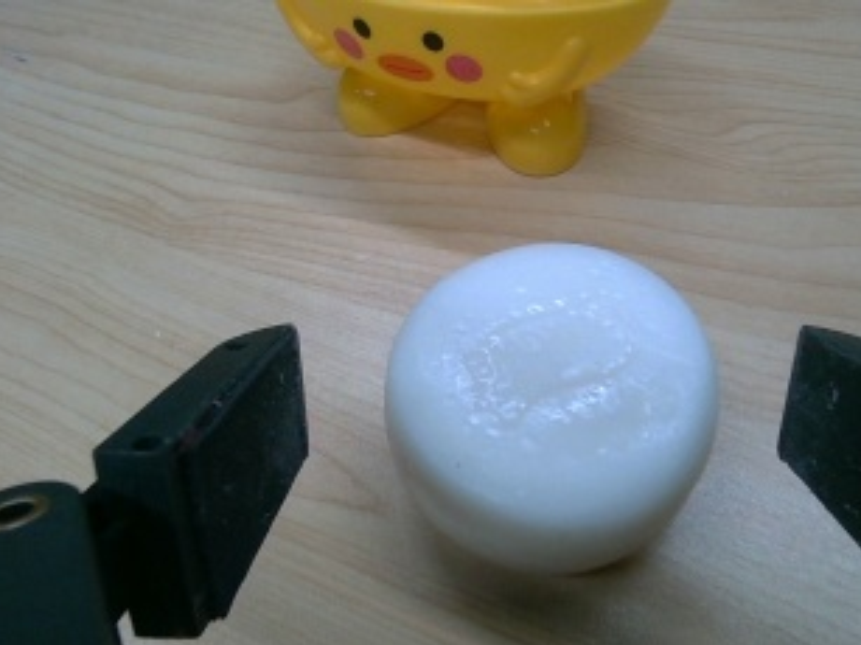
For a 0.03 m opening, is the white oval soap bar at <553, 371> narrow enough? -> No.
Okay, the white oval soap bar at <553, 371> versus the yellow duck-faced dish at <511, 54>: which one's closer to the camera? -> white oval soap bar
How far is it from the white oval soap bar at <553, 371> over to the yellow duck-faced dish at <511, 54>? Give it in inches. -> 3.5
